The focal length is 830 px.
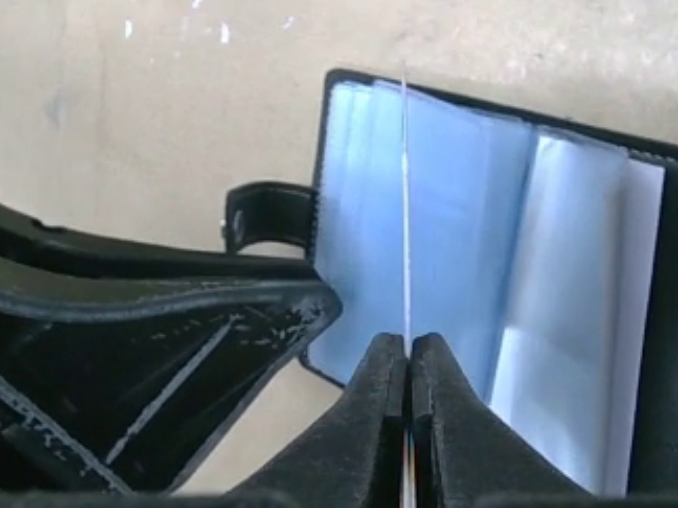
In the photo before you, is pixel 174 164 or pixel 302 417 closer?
pixel 302 417

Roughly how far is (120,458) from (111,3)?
0.740 ft

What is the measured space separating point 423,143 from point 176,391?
95mm

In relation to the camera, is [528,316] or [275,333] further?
[275,333]

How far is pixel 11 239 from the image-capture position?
213 millimetres

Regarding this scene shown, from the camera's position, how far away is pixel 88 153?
0.401 metres

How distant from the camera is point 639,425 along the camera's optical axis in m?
0.195

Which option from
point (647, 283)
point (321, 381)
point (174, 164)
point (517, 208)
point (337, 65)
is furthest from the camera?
point (174, 164)

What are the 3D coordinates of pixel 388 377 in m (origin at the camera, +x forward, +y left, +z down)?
(0.117, -0.007, 0.018)

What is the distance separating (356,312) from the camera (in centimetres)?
25.7

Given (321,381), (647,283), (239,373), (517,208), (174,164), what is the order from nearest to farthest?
(647,283) → (517,208) → (239,373) → (321,381) → (174,164)

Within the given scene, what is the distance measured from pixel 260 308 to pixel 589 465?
9.6cm

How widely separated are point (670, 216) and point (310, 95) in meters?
0.135

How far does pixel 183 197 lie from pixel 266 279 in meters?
0.113

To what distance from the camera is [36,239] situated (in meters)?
0.217

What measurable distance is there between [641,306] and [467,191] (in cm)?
5.5

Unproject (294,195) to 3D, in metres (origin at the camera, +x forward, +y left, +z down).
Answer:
(0.280, 0.015, -0.020)

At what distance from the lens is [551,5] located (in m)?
0.205

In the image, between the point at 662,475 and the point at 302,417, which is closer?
the point at 662,475

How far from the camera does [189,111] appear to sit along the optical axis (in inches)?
13.11

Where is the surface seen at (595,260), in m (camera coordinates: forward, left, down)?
(0.192, -0.061, 0.001)

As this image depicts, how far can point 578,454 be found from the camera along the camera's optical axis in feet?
0.663

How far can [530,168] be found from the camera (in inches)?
8.01
